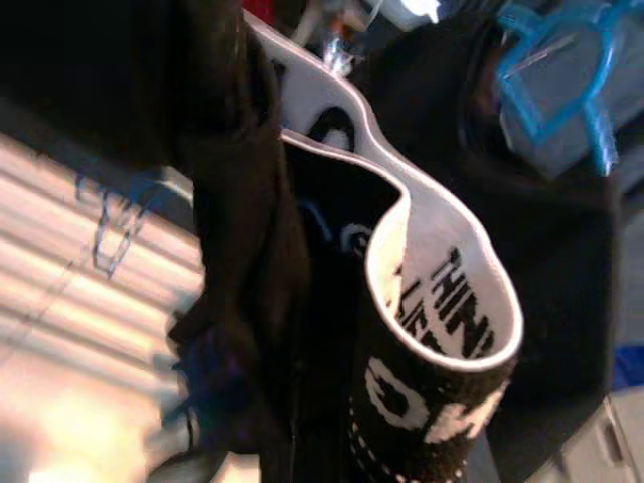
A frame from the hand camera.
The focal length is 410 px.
### Is the spot at column 456, row 450 in front of the spot at column 124, row 145, as seen from the camera?
yes

### Is the spot at column 226, row 385 in front of the spot at column 44, row 103, as seen from the camera?
no

### What's the range from the camera to the spot at column 19, row 19 (centimetres)? Use a full sentence.
The spot at column 19, row 19 lies at roughly 9.4 cm from the camera.

### What's the distance from my viewpoint to the spot at column 93, row 87 (centimetres)? Use a full sentence.
The spot at column 93, row 87 lies at roughly 9.1 cm from the camera.

### Let me know the depth of the spot at column 217, row 336. In centimetres, please. Use a full sentence.
From the viewpoint of this photo, the spot at column 217, row 336 is 10.7 cm away.

